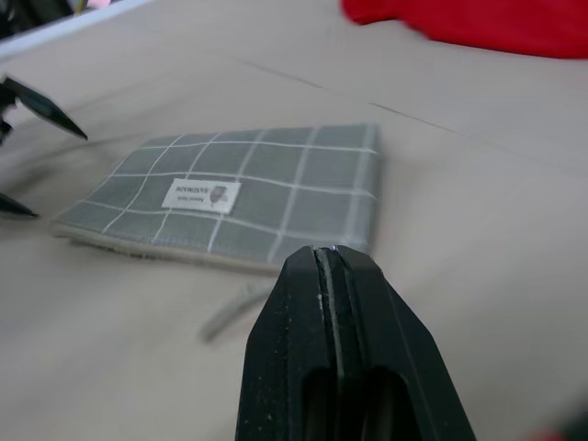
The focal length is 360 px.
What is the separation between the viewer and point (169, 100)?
386 millimetres

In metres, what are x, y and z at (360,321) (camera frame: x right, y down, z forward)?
(0.012, 0.017, 0.062)

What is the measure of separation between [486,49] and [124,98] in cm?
37.9

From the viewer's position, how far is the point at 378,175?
22.5cm

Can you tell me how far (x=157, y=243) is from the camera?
0.211m

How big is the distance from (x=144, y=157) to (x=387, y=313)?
9.98 inches

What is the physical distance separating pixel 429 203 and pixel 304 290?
0.157m

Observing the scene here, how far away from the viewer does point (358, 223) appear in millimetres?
198

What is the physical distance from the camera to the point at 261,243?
0.197m

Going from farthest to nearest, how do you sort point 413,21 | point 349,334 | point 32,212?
point 413,21 → point 32,212 → point 349,334

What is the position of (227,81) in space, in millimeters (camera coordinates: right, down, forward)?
(-67, -152, 393)

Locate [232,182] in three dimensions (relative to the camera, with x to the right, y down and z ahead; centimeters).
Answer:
(-3.5, -2.4, 23.1)

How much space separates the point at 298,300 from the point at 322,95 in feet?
0.980

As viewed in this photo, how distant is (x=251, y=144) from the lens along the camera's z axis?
0.255m

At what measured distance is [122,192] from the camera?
0.823 feet

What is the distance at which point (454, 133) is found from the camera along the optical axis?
0.815 feet

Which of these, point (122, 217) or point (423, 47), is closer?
point (122, 217)

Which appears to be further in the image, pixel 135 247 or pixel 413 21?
pixel 413 21

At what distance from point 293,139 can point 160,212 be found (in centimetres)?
10.2

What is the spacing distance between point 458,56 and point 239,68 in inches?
8.99

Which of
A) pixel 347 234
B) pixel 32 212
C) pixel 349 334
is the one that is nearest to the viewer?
pixel 349 334

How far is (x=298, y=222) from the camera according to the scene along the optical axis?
0.201 meters

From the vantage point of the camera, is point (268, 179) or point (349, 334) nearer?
point (349, 334)
